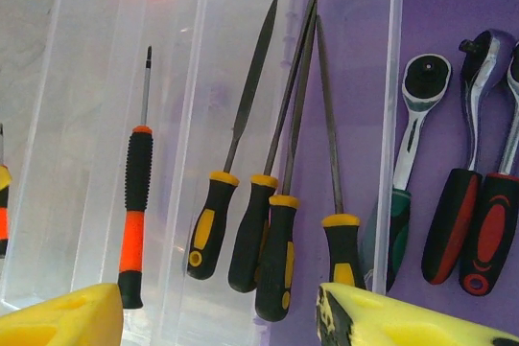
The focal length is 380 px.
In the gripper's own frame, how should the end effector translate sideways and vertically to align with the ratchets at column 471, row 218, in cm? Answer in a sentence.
The in-plane displacement from the gripper axis to the ratchets at column 471, row 218 amounts to 14.0 centimeters right and 4.6 centimeters down.
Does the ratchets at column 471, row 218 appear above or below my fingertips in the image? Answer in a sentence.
In the image, the ratchets at column 471, row 218 is above the fingertips.
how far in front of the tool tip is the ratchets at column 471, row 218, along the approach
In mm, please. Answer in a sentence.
Only counting the approach direction, the ratchets at column 471, row 218 is forward of the fingertip plane by 102 millimeters.
